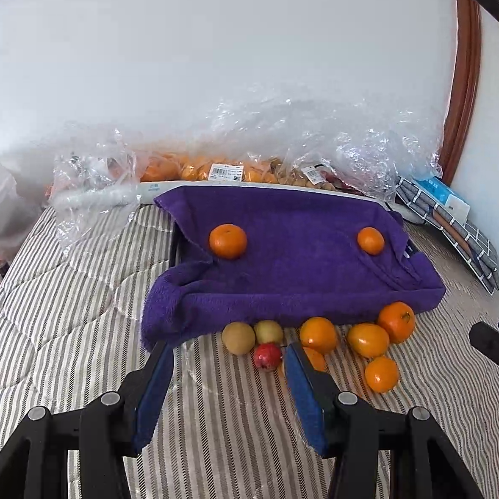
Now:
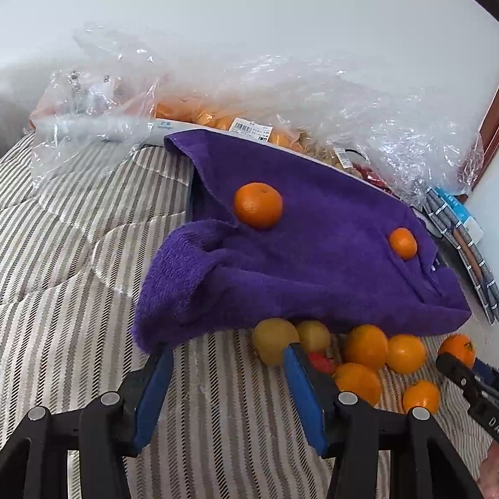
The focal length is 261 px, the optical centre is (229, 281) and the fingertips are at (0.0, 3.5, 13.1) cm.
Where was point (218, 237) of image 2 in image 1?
[195, 273]
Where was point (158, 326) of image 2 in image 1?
[156, 337]
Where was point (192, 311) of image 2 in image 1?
[177, 325]
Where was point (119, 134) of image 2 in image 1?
[119, 203]
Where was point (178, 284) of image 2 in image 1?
[163, 309]
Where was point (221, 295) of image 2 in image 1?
[196, 313]
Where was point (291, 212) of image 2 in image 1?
[260, 238]
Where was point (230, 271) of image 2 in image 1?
[197, 296]
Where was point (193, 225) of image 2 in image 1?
[172, 269]
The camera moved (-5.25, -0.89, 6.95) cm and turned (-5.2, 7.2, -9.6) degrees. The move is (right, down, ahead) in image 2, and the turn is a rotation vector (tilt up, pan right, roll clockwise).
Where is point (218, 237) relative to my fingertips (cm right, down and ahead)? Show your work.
Match in image 1: (195, 273)
Lens distortion: small
Corrected for the turn = (195, 273) rotated by (5.2, -7.2, 9.6) degrees = (165, 240)
Shift in x = 165 − 218 = -53 px
Pixels from centre = 165 − 229 = -64 px
Depth = (focal length × move right − pixels from centre × move ahead) / shift = (261 × (-5.25) − (-64) × 6.95) / (-53) = (-1370.25 − (-444.8)) / (-53) = -925.45 / (-53) = 17.5 cm
Right of the camera = (x − centre x) × depth / focal length = (218 − 229) × 17.5 / 261 = -0.7 cm
Down from the camera = (y − centre y) × depth / focal length = (237 − 281) × 17.5 / 261 = -3.0 cm
Offset = (right, down, depth) − fingertips = (-0.7, -3.0, 17.5) − (0.0, 3.5, 13.1) = (-0.7, -6.5, 4.4) cm
Is that point where the fingertips would close? no
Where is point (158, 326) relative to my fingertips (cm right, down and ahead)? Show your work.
Match in image 1: (156, 337)
Lens distortion: small
Corrected for the turn = (156, 337) rotated by (5.2, -7.2, 9.6) degrees = (114, 299)
Shift in x = 114 − 158 = -44 px
Pixels from centre = 114 − 229 = -115 px
Depth = (focal length × move right − pixels from centre × move ahead) / shift = (261 × (-5.25) − (-115) × 6.95) / (-44) = (-1370.25 − (-799.25)) / (-44) = -571 / (-44) = 13.0 cm
Right of the camera ≈ -3.7 cm
Down from the camera ≈ 2.3 cm
Offset = (right, down, depth) − fingertips = (-3.7, 2.3, 13.0) − (0.0, 3.5, 13.1) = (-3.7, -1.2, -0.1) cm
Is that point where the fingertips would close? maybe
